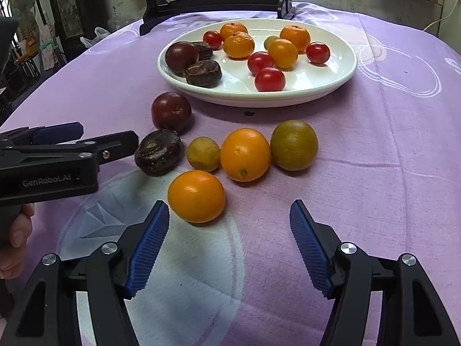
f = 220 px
> open gripper how much for the smooth orange citrus fruit (m)? Round it.
0.04
> How far does the smooth orange citrus fruit lie from the point of view of this shot (m)? Round it.
0.13
> please estimate depth for the purple-clothed tabletop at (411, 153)
Report lengths in m. Round it.
0.16
